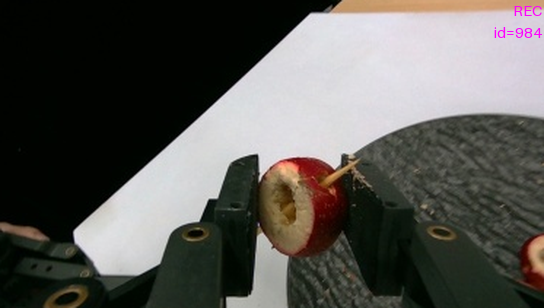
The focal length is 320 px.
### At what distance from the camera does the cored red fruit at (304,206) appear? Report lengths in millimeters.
Approx. 89 millimetres.

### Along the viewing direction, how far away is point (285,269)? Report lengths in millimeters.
Approx. 247 millimetres.

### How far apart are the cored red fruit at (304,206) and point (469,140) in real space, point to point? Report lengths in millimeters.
Approx. 179 millimetres.

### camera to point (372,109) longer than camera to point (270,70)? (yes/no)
No.

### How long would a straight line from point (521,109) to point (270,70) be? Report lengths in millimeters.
Approx. 327 millimetres.

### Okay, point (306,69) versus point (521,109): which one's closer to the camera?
Point (521,109).

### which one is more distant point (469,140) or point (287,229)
Point (469,140).

